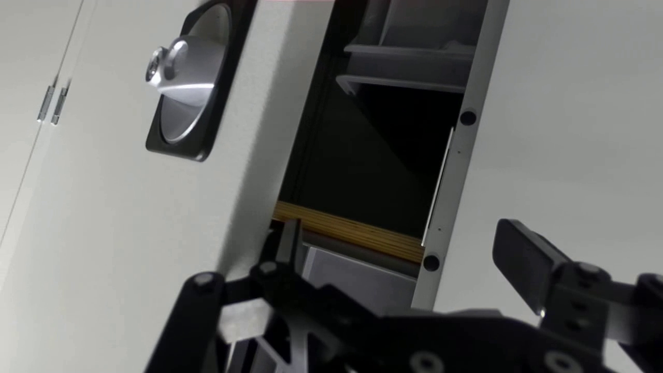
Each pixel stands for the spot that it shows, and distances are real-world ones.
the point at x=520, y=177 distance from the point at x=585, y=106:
7.9 cm
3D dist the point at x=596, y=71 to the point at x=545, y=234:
14.8 cm
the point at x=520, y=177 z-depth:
31.4 cm
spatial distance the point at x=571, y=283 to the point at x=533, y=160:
23.8 cm
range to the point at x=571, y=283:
10.6 cm
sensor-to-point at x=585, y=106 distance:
30.4 cm
